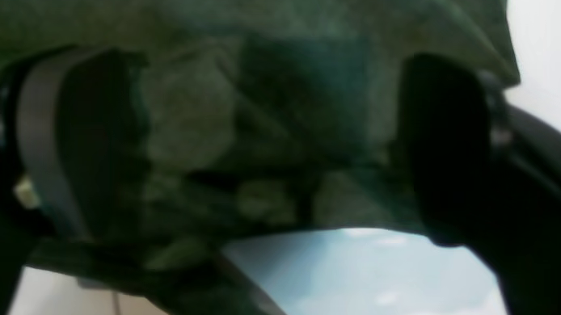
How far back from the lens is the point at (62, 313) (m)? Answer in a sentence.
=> The point at (62, 313) sits 0.175 m from the camera.
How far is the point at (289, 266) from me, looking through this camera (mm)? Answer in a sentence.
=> In this image, the depth of the point at (289, 266) is roughly 166 mm.
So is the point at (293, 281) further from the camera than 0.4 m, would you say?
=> No
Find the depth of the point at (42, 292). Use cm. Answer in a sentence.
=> The camera sees the point at (42, 292) at a depth of 17.2 cm.
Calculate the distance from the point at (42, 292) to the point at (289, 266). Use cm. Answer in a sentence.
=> The straight-line distance between the point at (42, 292) and the point at (289, 266) is 9.7 cm.
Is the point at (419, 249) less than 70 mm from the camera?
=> No
